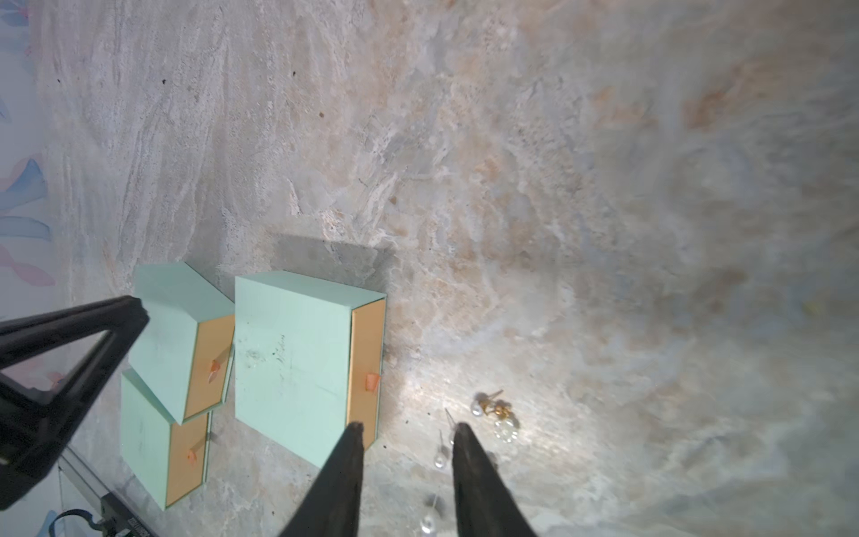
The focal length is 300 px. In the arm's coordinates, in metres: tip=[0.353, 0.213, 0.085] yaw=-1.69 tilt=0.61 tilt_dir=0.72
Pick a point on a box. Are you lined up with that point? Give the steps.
Box: pixel (308, 323)
Spot straight below the gripper: (476, 362)
Gap right in the picture ~ -0.084 m
Gap up in the picture ~ 0.018 m
Picture right, in the arm's axes = (cos(yaw), sin(yaw)) = (cos(-1.69), sin(-1.69)) = (-0.119, -0.993)
Picture up, in the arm's axes = (-sin(yaw), cos(yaw)) = (0.993, -0.119)
Move = gap right * picture right + gap up * picture up = -0.084 * (-0.119, -0.993) + 0.018 * (0.993, -0.119) = (0.028, 0.081) m
New position = tip + move = (0.353, 0.213) + (0.028, 0.081) = (0.381, 0.294) m
Distance to move = sqrt(0.028**2 + 0.081**2) = 0.086 m
Lined up (within 0.02 m)? 0.086 >= 0.02, so no
